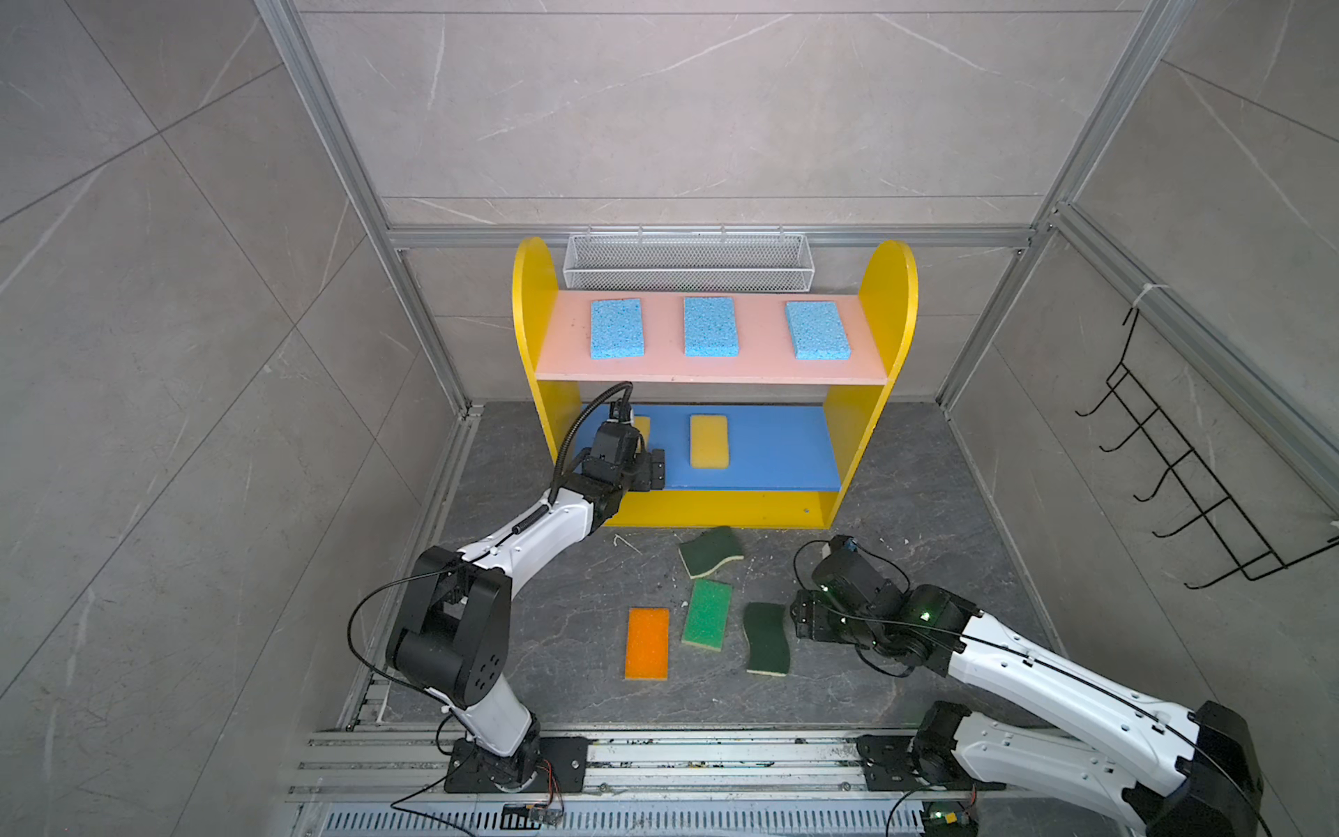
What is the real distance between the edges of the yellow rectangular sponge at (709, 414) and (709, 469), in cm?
11.2
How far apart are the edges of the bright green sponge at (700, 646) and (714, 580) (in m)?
0.12
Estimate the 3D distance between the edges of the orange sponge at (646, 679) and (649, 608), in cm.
11.2
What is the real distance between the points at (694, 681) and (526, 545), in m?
0.45
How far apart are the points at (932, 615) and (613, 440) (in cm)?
43.6
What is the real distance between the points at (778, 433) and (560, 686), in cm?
58.1
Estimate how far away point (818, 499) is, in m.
1.04
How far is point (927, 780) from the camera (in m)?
0.72
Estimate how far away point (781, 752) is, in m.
0.77
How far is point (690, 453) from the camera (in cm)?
92.0
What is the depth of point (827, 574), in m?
0.61
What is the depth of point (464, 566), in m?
0.49
